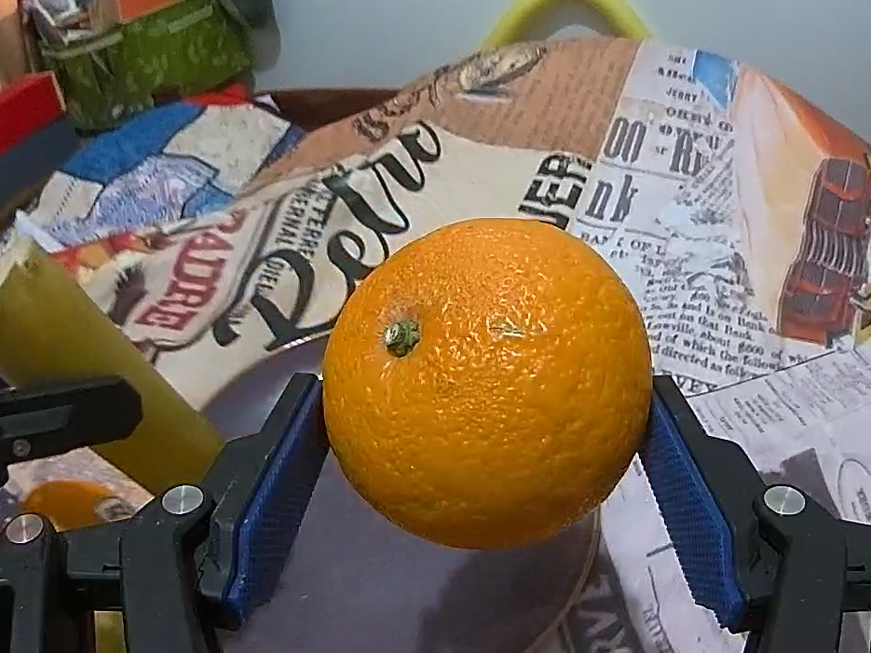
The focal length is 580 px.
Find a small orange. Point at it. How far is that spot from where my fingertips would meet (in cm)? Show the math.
Where the fingertips would meet: at (483, 404), depth ≈ 12.9 cm
Small orange: at (486, 365), depth ≈ 8.7 cm
Ahead = object depth − fingertip depth = 8.7 − 12.9 = -4.2 cm
Right of the fingertips ≈ 0.0 cm
Down from the fingertips ≈ -1.8 cm
Straight-line distance = √(ahead² + right² + down²) = √((-4.2)² + 0.0² + (-1.8)²) = 4.6 cm
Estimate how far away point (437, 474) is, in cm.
8.5
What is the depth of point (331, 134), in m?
0.64
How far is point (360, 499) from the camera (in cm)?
23.3
